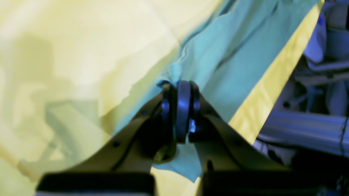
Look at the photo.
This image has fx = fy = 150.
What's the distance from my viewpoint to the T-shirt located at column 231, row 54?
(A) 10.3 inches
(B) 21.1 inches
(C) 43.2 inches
(A) 10.3 inches
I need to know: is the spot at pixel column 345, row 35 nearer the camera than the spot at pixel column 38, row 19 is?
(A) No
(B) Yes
(A) No
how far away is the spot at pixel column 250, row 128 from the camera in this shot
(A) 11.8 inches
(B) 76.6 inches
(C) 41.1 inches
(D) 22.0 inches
(A) 11.8 inches
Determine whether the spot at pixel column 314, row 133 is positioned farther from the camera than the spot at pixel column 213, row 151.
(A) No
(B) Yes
(B) Yes
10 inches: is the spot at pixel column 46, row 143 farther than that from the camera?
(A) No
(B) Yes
(A) No
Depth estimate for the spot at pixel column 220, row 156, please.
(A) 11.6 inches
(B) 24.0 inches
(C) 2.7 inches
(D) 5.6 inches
(C) 2.7 inches
